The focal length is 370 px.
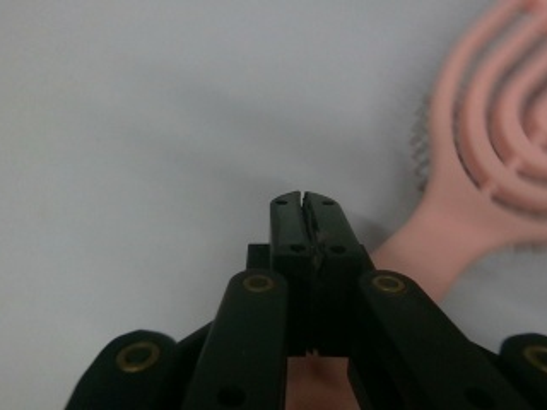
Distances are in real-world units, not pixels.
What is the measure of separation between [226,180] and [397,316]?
86 mm

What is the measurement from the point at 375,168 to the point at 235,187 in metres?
0.05

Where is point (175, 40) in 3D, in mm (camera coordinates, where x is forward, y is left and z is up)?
(156, 42, 70)

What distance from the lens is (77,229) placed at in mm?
129

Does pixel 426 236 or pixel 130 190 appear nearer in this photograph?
pixel 426 236

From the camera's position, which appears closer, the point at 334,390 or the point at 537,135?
the point at 334,390

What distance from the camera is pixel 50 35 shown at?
15.7 centimetres

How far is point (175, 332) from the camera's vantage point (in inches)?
4.65

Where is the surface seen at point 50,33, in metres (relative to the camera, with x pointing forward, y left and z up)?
(0.157, 0.096, 0.074)

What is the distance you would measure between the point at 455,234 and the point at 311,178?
50mm

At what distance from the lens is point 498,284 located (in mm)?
124

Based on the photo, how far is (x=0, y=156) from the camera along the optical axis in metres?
0.14

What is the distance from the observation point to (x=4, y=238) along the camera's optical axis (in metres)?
0.13

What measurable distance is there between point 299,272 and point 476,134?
0.214ft

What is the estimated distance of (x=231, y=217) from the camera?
131 mm

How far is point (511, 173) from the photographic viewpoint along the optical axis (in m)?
0.11

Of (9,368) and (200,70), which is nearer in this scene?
(9,368)
